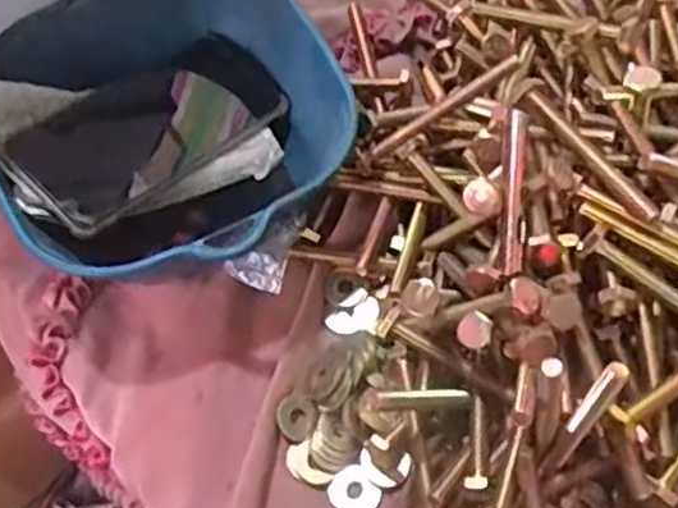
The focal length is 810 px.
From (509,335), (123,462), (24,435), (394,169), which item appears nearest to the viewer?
(509,335)

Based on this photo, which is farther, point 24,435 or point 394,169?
point 24,435

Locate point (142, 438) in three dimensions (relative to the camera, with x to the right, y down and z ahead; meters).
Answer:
(-0.104, 0.097, 0.418)

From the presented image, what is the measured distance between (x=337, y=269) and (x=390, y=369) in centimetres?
6.8

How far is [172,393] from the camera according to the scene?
0.421 m

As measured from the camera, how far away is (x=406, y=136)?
0.456 m

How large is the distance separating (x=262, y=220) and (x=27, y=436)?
0.485 meters

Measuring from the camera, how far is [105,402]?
17.25 inches

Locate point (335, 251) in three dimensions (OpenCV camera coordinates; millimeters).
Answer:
(-2, -1, 470)

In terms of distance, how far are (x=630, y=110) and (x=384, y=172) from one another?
0.435 feet

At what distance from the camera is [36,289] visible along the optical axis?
0.461 m

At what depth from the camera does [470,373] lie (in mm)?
403

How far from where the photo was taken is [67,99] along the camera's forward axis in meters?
0.463

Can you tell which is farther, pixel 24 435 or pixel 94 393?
pixel 24 435

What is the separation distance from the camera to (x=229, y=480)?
409 millimetres

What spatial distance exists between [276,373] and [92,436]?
115 mm

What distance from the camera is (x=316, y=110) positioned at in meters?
0.463

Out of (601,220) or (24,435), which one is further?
(24,435)

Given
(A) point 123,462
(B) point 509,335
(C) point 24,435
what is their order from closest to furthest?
1. (B) point 509,335
2. (A) point 123,462
3. (C) point 24,435

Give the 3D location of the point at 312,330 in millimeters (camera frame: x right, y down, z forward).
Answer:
(-15, 43, 450)

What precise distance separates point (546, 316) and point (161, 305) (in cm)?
21.3

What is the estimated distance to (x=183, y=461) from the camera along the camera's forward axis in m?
0.412

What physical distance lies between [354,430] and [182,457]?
9.1 cm
